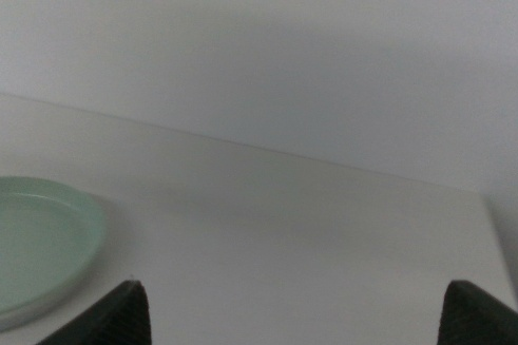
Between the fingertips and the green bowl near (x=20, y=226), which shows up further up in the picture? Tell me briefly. The green bowl near (x=20, y=226) is further up in the picture.
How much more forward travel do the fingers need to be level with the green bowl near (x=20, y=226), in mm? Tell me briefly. 298 mm.
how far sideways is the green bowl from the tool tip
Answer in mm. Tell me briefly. 236 mm left, approximately.
